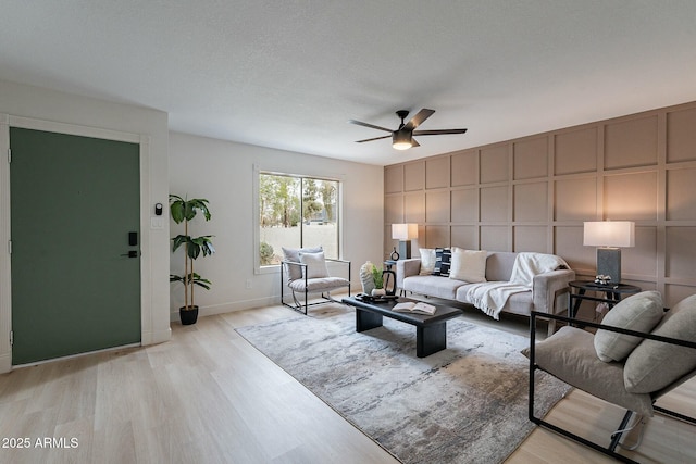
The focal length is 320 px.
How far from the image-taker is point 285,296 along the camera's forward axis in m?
5.14

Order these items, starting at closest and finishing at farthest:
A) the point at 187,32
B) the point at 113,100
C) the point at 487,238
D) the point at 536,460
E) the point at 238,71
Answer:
the point at 536,460
the point at 187,32
the point at 238,71
the point at 113,100
the point at 487,238

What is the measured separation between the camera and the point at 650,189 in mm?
3432

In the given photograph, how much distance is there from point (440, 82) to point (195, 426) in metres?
3.08

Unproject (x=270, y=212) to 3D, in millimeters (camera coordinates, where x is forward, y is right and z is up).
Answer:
(5098, -1230, 310)

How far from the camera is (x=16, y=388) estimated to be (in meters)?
2.43

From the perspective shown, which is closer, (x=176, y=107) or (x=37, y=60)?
(x=37, y=60)

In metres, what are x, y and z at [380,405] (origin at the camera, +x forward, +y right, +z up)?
(2.20, 0.22, -1.19)

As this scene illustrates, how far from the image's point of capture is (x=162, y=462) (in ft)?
5.52

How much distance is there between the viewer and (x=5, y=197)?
2686mm

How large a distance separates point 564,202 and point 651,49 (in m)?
2.17

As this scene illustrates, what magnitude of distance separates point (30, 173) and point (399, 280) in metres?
4.40

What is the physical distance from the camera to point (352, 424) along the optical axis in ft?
6.58

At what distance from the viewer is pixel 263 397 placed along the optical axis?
2328 mm

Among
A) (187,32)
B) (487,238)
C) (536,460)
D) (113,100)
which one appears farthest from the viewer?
(487,238)

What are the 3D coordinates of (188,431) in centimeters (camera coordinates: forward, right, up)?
(193, -95, -120)

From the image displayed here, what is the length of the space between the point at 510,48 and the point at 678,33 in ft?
3.17

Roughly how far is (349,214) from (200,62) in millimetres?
3900

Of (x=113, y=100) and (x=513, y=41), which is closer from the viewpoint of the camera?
(x=513, y=41)

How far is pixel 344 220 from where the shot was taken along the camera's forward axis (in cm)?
593

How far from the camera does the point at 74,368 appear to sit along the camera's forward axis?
2.77 metres

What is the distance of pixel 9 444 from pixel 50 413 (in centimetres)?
31
